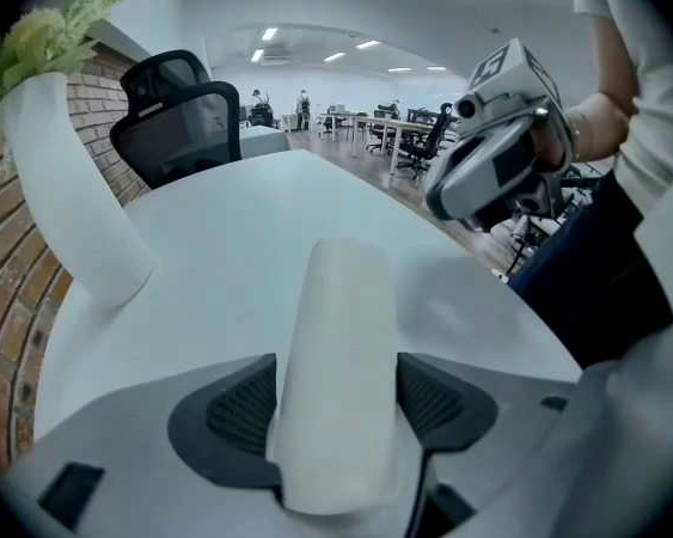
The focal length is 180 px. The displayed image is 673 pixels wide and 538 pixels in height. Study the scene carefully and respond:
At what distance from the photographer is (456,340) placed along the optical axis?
116mm

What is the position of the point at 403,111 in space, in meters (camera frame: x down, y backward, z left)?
(-3.955, -3.490, -1.661)

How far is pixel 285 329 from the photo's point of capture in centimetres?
12.6

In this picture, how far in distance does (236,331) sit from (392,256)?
156 millimetres

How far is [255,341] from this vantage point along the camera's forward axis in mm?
119

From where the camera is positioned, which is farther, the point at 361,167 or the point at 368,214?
the point at 361,167

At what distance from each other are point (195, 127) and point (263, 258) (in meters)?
0.654

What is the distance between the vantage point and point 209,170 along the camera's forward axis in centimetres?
43.3

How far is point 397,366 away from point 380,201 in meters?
0.242

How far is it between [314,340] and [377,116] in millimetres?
4370

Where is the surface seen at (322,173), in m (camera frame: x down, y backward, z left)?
(-0.201, -0.354, 0.031)

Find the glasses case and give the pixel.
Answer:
(334, 367)

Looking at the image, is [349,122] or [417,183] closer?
[417,183]

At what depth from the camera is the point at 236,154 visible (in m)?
0.570

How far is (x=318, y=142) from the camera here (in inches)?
159.01

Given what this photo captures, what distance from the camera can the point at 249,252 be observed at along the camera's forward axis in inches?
7.19

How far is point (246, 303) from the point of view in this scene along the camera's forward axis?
5.55 inches

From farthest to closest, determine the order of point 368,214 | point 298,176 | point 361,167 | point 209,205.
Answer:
point 361,167 → point 298,176 → point 209,205 → point 368,214
